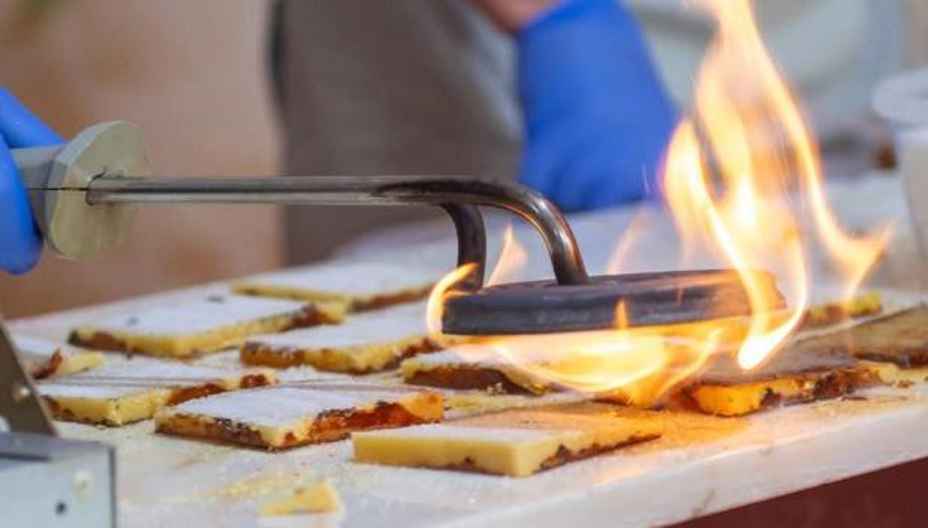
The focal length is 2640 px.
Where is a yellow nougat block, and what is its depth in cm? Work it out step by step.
Location: (502, 440)
Edges: (355, 452), (657, 431)
Span in the image = √((657 − 355)² + (452 − 431)²) = 303 px
Physical span ≈ 9.7 cm
Depth = focal length × physical span ÷ span in the image = 2640 × 9.7 ÷ 303 = 84.5 cm
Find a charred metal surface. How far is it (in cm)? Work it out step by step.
Location: (600, 302)
Edges: (445, 314), (777, 290)
Span in the image = √((777 − 445)² + (314 − 290)²) = 333 px
Physical span ≈ 10.6 cm
Depth = focal length × physical span ÷ span in the image = 2640 × 10.6 ÷ 333 = 84.0 cm
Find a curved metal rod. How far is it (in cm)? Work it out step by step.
Location: (356, 193)
Edges: (96, 180), (568, 225)
Span in the image = √((568 − 96)² + (225 − 180)²) = 474 px
Physical span ≈ 15.9 cm
Depth = focal length × physical span ÷ span in the image = 2640 × 15.9 ÷ 474 = 88.6 cm
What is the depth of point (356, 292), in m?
1.155
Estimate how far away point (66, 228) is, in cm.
95.0
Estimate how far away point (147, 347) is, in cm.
107.0
